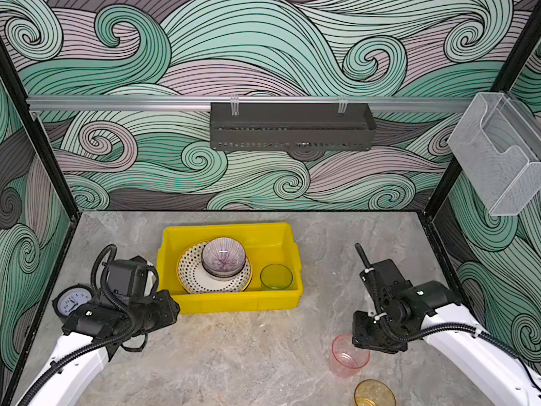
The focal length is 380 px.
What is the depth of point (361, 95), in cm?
97.1
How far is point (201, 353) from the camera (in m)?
0.93
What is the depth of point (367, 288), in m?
0.68
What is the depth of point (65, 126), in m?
1.04
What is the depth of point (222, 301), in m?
0.99
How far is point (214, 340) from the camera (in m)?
0.95
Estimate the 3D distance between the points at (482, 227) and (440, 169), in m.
0.22
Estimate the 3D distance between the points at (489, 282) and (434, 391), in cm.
35.0
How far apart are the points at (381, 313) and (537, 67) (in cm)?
71.1
